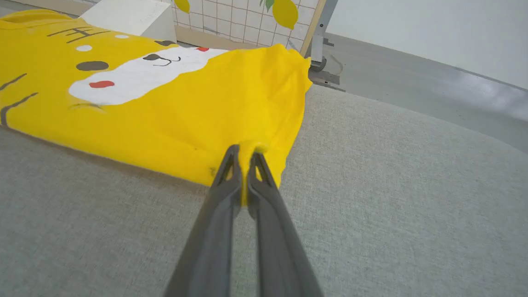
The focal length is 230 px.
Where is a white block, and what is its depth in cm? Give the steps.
Location: (126, 13)
Edge pixels: (93, 6), (173, 23)
Size in pixels = √((173 - 93)² + (23 - 6)²) = 82 px
Physical size ≈ 25.2 cm
Distance from the camera = focal length · physical size / size in pixels = 230 · 25.2 / 82 = 70.7 cm
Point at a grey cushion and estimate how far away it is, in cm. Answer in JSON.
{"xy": [67, 222], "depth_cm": 15.8}
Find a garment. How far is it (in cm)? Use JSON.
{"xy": [146, 102], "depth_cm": 20.8}
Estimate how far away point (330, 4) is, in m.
0.74
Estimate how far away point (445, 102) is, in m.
0.81
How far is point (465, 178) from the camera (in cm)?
22.0
